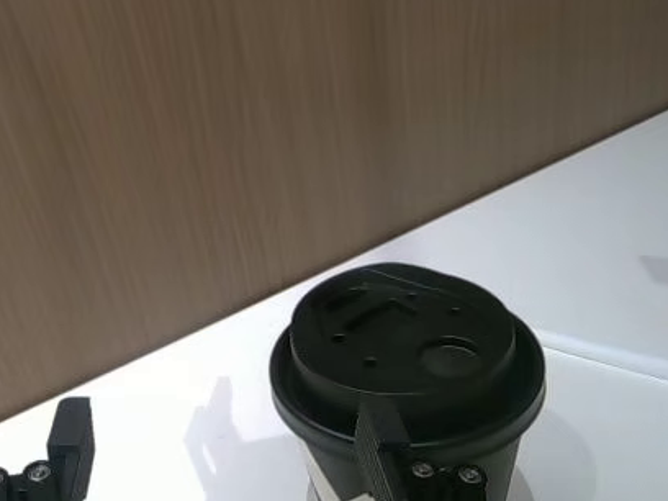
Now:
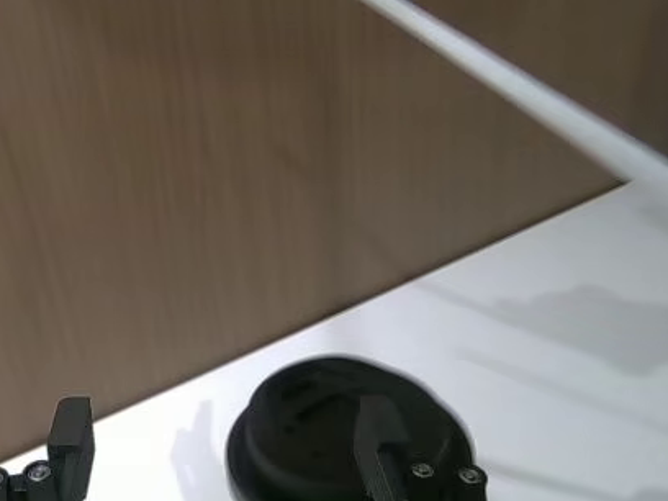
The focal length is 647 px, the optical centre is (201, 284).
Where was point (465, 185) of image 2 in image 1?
[527, 97]
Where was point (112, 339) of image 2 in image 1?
[153, 271]
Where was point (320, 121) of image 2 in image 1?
[366, 29]
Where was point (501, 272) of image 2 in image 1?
[568, 188]
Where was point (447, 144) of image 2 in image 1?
[507, 51]
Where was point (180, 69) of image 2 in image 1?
out of view
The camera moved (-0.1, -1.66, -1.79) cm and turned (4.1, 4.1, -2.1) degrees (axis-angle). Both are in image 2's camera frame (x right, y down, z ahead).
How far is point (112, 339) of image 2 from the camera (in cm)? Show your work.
Same point in image 1: (153, 271)
Lens distortion: small
Corrected for the turn = (153, 271) rotated by (-4.1, -4.1, 2.1) degrees = (106, 315)
Shift in y = 315 - 339 = -24 px
Pixels from centre = 315 - 284 = 31 px
Depth = (focal length * move down - pixels from centre * move ahead) / shift = (647 * (-1.66) - 31 * (-1.79)) / (-24) = (-1074.02 - (-55.49)) / (-24) = -1018.53 / (-24) = 42.4 cm
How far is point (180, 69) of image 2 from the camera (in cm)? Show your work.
Same point in image 1: out of view, so can't triangulate
Depth by eye: about 36.9 cm
